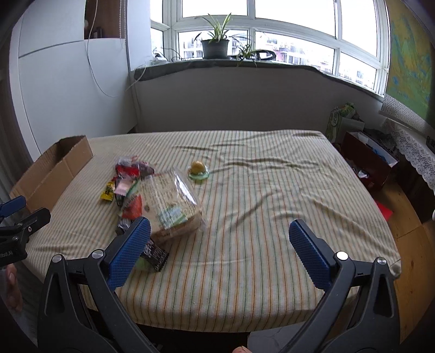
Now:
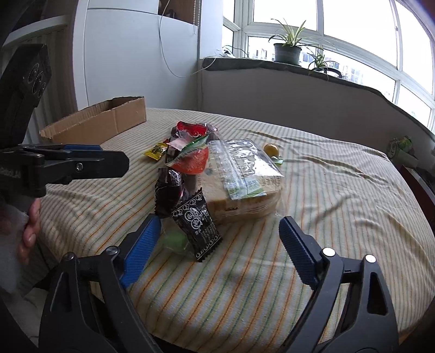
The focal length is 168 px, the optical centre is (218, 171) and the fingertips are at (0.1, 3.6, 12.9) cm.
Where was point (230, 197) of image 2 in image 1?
[164, 227]
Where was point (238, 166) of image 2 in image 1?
[166, 200]
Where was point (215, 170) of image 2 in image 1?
[151, 207]
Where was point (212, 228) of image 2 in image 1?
[158, 250]
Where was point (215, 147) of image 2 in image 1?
[149, 184]
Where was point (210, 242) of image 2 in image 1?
[161, 258]
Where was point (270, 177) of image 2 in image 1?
[188, 205]
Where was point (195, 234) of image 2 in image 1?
[148, 257]
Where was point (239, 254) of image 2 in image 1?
[181, 261]
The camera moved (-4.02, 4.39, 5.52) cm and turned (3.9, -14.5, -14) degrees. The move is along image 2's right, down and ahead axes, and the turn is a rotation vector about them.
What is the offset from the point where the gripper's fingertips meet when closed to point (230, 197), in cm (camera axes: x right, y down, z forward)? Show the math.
Same point in image 1: (164, 227)
Lens distortion: too large to triangulate
Depth by eye ≈ 12.6 cm
Right of the camera = (x - centre x) × depth / focal length = (230 - 218) × 12.6 / 168 = 0.9 cm
Down from the camera = (y - centre y) × depth / focal length = (197 - 171) × 12.6 / 168 = 1.9 cm
From the fingertips = (right, down, depth) - fingertips = (0.9, 1.9, 12.6) - (0.1, 3.6, 12.9) = (0.8, -1.7, -0.3) cm
Between the fingers? maybe
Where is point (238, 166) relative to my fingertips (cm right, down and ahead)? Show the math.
Same point in image 1: (166, 200)
Lens distortion: small
Corrected for the turn = (166, 200) rotated by (-3.9, 14.5, 14) degrees = (203, 202)
Parallax in y = 202 - 166 = 36 px
Pixels from centre = 202 - 171 = 31 px
Depth = (focal length × move down - pixels from centre × move ahead) / parallax = (168 × 4.39 - 31 × 5.52) / 36 = (737.52 - 171.12) / 36 = 566.4 / 36 = 15.7 cm
Right of the camera = (x - centre x) × depth / focal length = (238 - 218) × 15.7 / 168 = 1.9 cm
Down from the camera = (y - centre y) × depth / focal length = (166 - 171) × 15.7 / 168 = -0.5 cm
From the fingertips = (right, down, depth) - fingertips = (1.9, -0.5, 15.7) - (0.1, 3.6, 12.9) = (1.8, -4.1, 2.8) cm
Between the fingers? no
